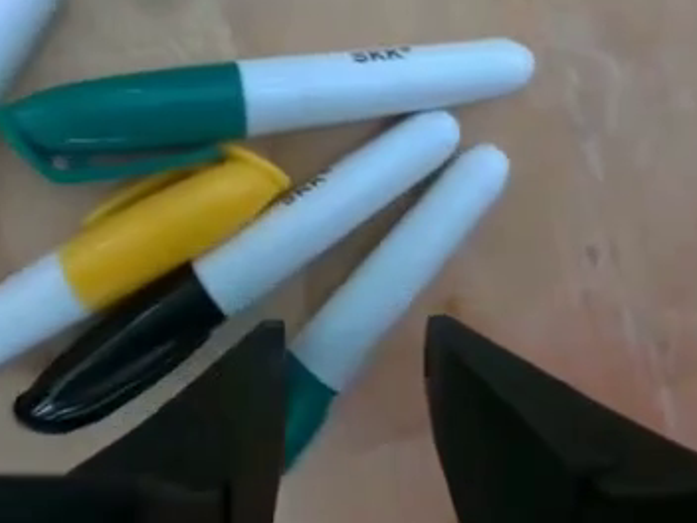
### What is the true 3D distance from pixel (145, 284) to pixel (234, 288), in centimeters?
1.4 cm

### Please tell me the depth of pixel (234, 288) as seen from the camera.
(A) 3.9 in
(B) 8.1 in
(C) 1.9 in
(A)

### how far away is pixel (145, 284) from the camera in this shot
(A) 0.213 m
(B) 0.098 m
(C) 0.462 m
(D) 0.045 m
(B)

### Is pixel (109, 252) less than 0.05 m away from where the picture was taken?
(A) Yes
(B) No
(B)

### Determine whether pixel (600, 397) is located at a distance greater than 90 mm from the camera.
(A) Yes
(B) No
(A)

